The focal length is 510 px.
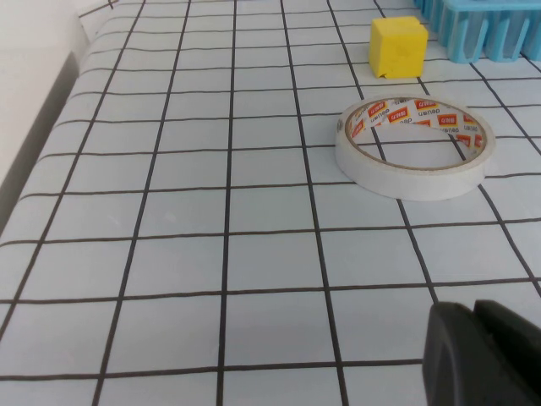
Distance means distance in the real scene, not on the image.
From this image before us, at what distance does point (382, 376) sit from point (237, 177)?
0.156m

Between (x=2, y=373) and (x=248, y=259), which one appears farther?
(x=248, y=259)

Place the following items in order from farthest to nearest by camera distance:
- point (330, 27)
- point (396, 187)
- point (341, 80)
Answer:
point (330, 27), point (341, 80), point (396, 187)

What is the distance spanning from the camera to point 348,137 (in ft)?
1.053

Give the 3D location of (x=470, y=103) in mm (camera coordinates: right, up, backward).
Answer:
(148, 78, -387)

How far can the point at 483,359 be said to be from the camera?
0.086m

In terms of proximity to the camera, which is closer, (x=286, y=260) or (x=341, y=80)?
(x=286, y=260)

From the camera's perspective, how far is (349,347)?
0.738ft

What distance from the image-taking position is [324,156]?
1.114ft

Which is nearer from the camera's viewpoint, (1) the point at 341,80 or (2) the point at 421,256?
(2) the point at 421,256

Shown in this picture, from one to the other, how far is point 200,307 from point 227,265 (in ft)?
0.096

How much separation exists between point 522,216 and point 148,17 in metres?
0.423

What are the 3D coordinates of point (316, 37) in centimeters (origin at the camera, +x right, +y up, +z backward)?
(4.2, 16.3, -49.5)

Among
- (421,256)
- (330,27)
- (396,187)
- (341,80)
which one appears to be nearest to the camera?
(421,256)

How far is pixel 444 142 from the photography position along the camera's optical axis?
1.139 ft

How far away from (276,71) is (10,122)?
0.271m

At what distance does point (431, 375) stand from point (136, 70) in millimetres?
396

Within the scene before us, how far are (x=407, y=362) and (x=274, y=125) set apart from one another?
0.670 ft

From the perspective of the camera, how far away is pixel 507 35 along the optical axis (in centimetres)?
42.6

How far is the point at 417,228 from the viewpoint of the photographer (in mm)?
282

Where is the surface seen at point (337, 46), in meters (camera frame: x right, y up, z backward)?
(0.060, 0.149, -0.476)

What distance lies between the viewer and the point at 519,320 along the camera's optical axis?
4.01 inches

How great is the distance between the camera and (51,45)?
2.150ft
